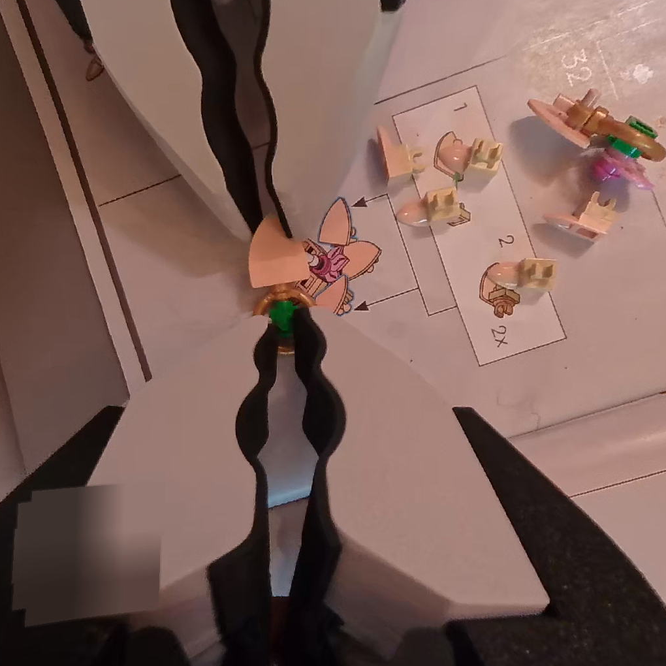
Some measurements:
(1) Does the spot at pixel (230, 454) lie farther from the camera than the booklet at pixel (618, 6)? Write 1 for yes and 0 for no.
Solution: 0
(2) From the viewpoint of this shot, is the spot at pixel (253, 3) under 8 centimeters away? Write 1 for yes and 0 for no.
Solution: 0
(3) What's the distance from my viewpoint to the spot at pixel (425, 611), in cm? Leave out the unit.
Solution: 6.3
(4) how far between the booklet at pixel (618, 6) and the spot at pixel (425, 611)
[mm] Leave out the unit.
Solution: 167
